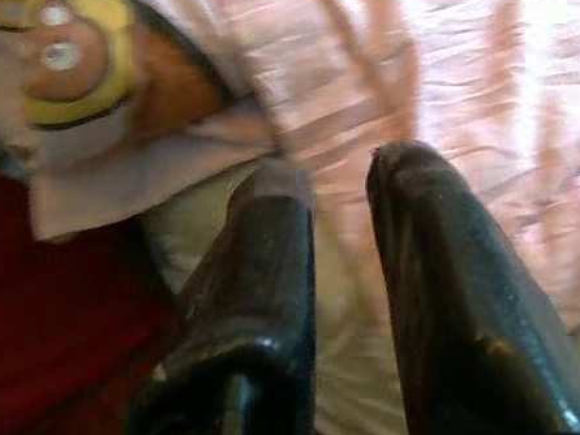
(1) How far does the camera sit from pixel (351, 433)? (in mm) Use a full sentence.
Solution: From the viewpoint of this photo, pixel (351, 433) is 354 mm away.
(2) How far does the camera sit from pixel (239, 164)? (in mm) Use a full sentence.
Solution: From the viewpoint of this photo, pixel (239, 164) is 296 mm away.
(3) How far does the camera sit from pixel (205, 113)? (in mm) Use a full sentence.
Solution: From the viewpoint of this photo, pixel (205, 113) is 280 mm away.
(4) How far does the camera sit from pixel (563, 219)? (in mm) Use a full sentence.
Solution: From the viewpoint of this photo, pixel (563, 219) is 227 mm away.
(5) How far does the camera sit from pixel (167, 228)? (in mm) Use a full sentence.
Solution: From the viewpoint of this photo, pixel (167, 228) is 342 mm away.
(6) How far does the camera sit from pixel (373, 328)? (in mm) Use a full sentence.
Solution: From the viewpoint of this photo, pixel (373, 328) is 260 mm away.
